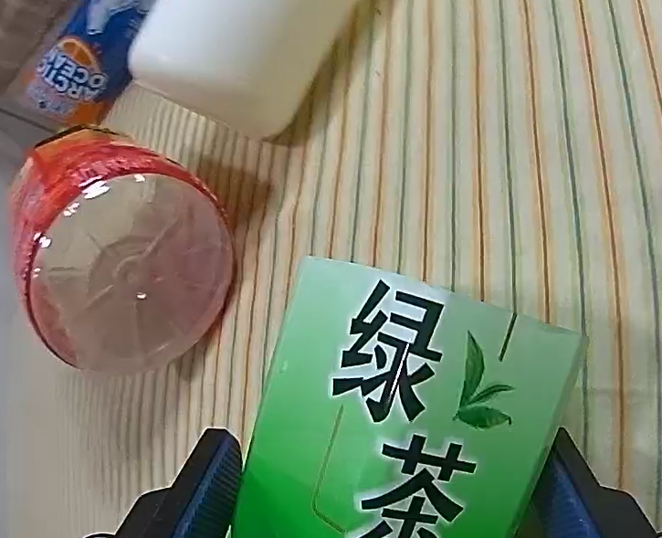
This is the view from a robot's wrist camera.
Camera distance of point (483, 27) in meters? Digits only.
0.170

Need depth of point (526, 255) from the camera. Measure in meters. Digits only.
0.141

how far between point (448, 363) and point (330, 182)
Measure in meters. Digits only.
0.120

